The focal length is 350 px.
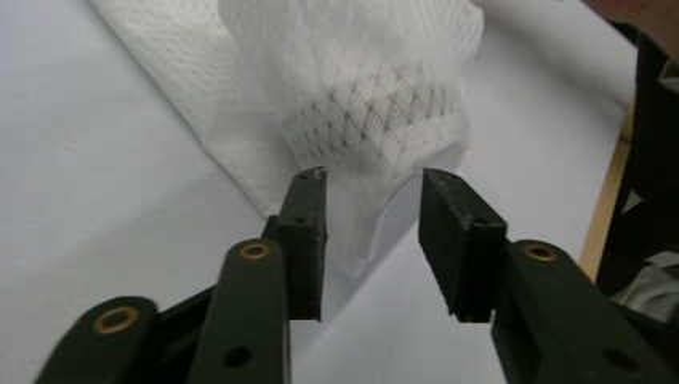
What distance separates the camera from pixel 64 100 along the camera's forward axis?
14.4 cm

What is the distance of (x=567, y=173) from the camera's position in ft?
0.85

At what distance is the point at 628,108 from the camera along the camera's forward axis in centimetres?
34.7

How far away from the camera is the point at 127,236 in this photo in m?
0.13

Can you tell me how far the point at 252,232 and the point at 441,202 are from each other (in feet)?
0.28

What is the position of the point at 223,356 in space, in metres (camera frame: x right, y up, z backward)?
(-0.016, -0.024, -0.049)

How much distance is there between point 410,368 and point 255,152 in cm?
11.9

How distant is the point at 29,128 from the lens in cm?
13.4

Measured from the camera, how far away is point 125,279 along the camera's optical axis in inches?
4.84

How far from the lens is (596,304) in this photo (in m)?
0.06

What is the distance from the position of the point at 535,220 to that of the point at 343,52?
0.17 meters

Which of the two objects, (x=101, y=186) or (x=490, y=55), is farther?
(x=490, y=55)

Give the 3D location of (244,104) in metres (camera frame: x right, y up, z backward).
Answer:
(-0.047, 0.044, -0.174)

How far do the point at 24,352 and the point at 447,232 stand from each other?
5.11 inches

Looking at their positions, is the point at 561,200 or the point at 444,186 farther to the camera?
the point at 561,200

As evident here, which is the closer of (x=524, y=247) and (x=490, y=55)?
(x=524, y=247)

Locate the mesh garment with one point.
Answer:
(361, 120)

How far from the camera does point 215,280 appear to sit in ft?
0.44
